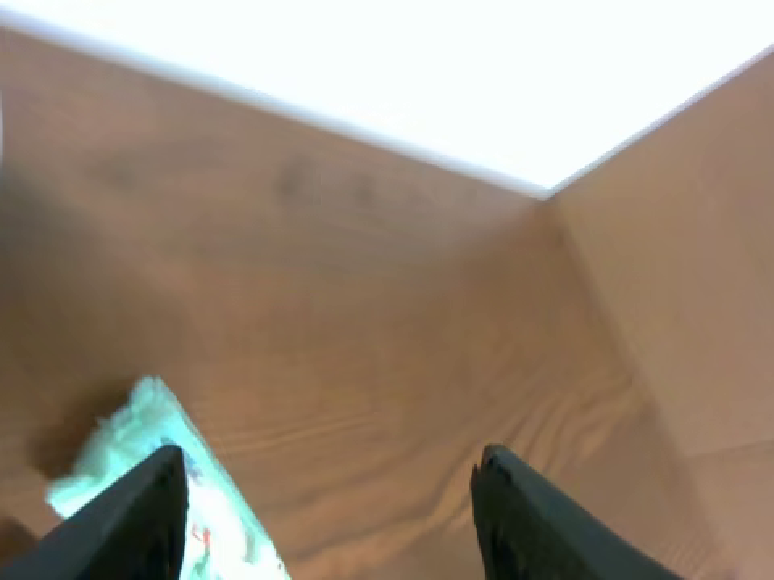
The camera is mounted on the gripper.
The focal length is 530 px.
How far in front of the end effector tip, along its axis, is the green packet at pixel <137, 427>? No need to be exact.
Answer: roughly 9 centimeters
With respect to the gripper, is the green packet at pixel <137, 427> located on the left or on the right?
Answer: left
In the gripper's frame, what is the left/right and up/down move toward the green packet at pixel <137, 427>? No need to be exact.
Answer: left by 8 centimeters, down by 7 centimeters
